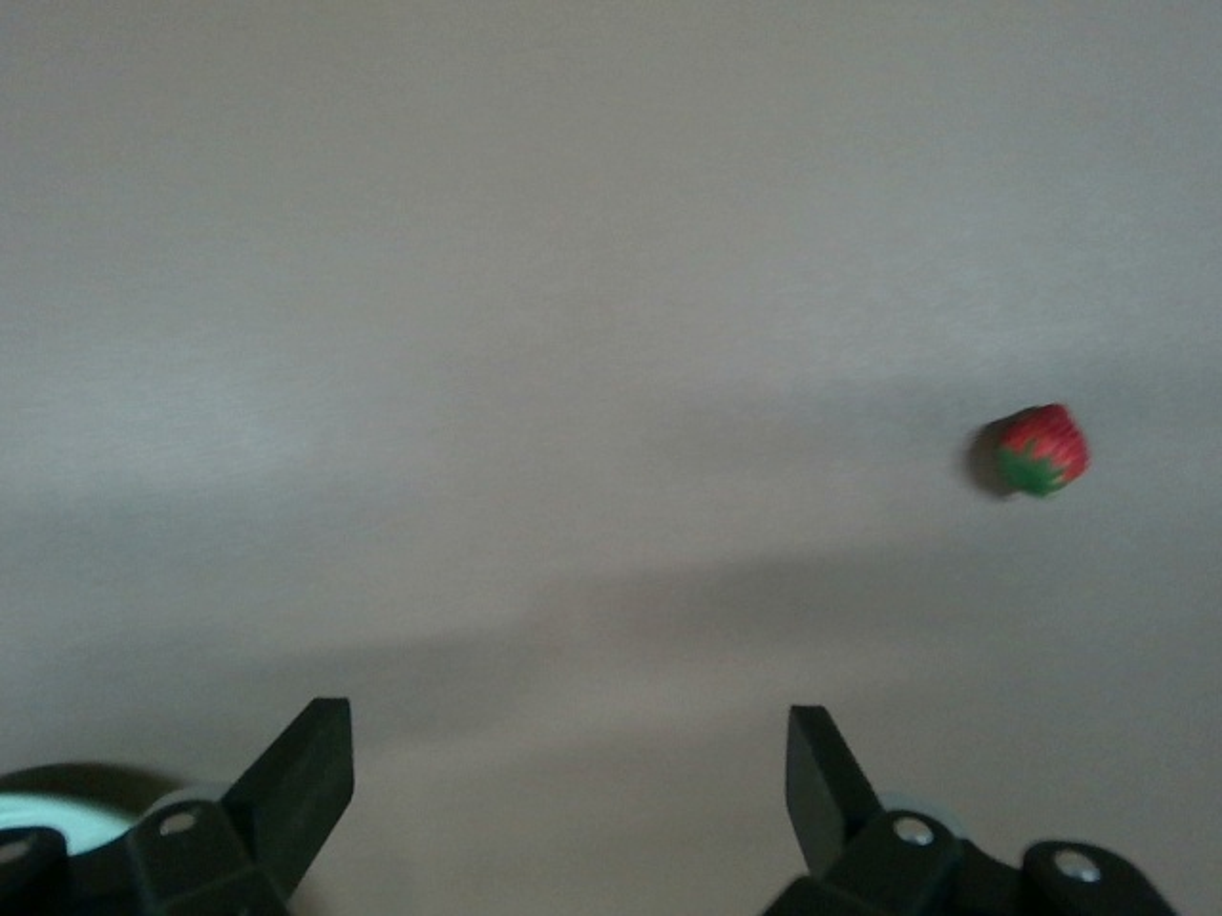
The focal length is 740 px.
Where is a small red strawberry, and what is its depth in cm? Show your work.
Location: (1041, 449)
Edges: (1003, 474), (1077, 427)
Size in pixels = √((1077 − 1003)² + (474 − 427)²) = 88 px
Actual size ≈ 3.1 cm
Depth = focal length × actual size ÷ size in pixels = 740 × 3.1 ÷ 88 = 26.1 cm
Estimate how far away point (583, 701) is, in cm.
29.7
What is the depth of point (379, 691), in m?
0.293
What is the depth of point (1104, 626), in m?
0.308
